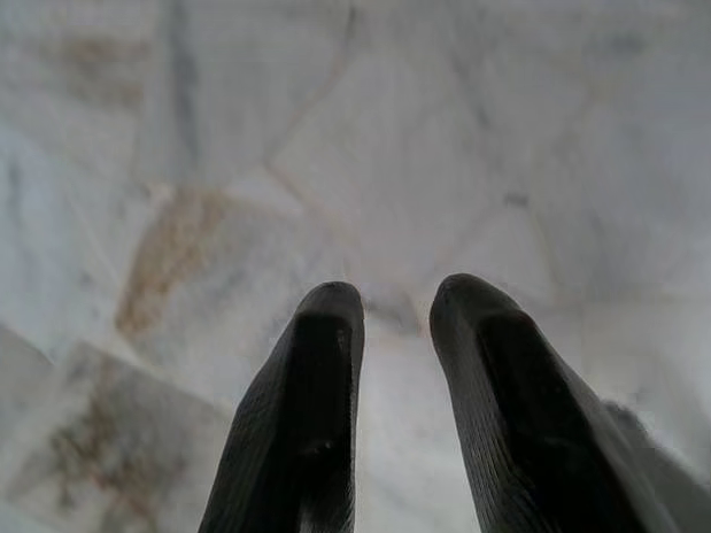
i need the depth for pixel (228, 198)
Close to 803 mm.
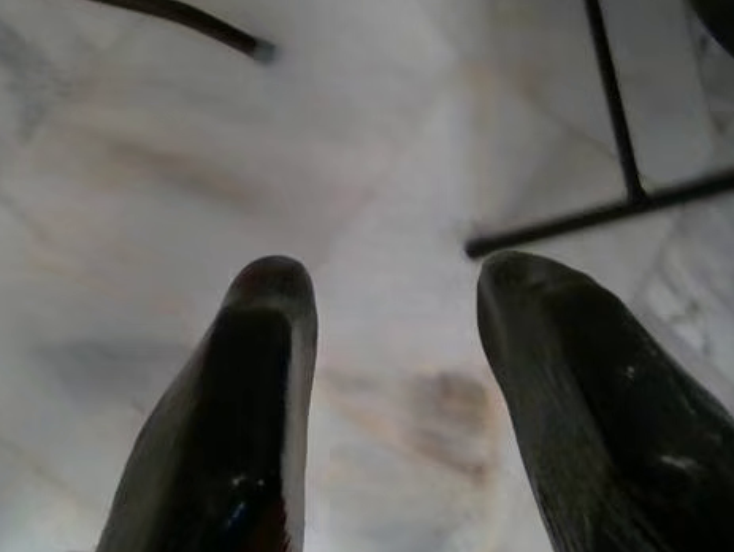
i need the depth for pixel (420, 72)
Close to 751 mm.
